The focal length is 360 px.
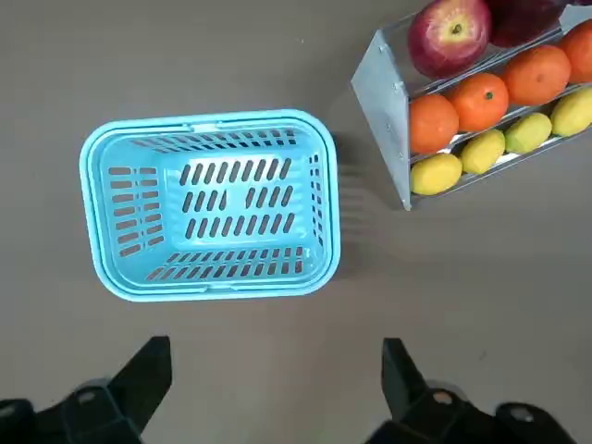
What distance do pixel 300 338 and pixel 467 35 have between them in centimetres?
52.9

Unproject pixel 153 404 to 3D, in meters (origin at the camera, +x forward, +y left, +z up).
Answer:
(0.123, 0.050, -0.061)

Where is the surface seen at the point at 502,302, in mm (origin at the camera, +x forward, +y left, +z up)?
(646, -372, -137)

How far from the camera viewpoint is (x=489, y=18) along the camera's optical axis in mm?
348

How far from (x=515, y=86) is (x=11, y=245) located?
850 millimetres

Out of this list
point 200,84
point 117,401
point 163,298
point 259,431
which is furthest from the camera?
point 259,431

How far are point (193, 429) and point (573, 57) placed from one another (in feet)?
2.798

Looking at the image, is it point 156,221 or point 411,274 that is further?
point 411,274

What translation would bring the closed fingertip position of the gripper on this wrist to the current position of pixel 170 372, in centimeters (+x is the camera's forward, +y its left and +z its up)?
(-1.3, 4.3, -0.8)

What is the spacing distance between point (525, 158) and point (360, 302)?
376 mm

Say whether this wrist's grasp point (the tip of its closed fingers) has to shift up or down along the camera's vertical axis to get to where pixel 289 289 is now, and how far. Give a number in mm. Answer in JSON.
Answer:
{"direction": "down", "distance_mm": 30}

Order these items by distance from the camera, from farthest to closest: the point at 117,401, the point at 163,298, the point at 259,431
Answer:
the point at 259,431 → the point at 163,298 → the point at 117,401

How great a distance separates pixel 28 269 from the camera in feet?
2.145

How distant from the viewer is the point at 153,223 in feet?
1.925

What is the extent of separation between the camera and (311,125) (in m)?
0.432

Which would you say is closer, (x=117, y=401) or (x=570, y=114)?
(x=117, y=401)

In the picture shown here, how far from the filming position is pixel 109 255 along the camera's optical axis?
18.76 inches

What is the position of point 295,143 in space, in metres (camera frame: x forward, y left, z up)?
(0.572, 0.003, 0.133)

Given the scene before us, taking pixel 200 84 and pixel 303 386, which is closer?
pixel 200 84

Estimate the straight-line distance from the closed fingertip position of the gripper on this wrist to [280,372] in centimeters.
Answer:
56.5

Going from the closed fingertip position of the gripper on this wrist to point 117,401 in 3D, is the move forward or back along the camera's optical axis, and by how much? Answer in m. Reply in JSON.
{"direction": "back", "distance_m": 0.053}

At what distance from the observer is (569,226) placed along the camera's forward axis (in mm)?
622

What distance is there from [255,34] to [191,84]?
5.30 inches

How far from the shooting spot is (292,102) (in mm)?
600

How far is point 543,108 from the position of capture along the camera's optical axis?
1.893 ft

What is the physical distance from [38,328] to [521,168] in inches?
36.26

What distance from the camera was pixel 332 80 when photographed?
59.3 cm
